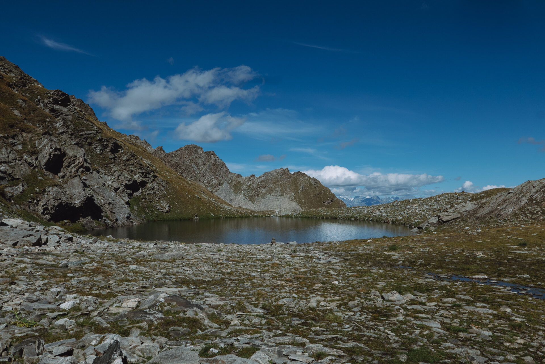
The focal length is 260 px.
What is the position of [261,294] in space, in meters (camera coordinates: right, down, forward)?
(-0.55, 5.51, 12.73)

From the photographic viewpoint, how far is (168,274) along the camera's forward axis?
52.6 ft

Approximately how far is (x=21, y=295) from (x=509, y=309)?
19265 millimetres

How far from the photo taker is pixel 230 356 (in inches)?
260

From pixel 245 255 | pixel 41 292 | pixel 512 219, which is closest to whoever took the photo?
pixel 41 292

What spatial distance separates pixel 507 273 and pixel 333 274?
11.1 m

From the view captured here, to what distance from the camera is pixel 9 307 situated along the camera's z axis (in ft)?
28.9

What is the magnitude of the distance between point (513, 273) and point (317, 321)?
15843mm

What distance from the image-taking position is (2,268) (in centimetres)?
1387

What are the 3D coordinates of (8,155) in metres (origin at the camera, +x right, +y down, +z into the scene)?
(-58.78, -6.00, 57.59)

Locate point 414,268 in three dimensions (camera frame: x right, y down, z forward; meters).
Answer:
(10.59, 6.42, 19.27)

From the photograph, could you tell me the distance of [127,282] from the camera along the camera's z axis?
13.7 m

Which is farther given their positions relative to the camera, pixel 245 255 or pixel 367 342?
pixel 245 255

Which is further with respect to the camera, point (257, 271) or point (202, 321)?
point (257, 271)

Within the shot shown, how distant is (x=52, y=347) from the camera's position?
21.4 feet

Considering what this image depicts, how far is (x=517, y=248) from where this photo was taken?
78.7 feet

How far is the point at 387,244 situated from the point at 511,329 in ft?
80.0

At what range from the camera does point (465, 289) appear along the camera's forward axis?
13.4 metres

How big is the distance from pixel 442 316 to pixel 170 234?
66.0 meters

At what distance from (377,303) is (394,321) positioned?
1.93 metres

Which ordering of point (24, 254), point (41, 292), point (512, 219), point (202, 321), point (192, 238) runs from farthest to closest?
1. point (192, 238)
2. point (512, 219)
3. point (24, 254)
4. point (41, 292)
5. point (202, 321)

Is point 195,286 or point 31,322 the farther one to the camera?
point 195,286

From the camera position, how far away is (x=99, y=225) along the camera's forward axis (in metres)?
78.0
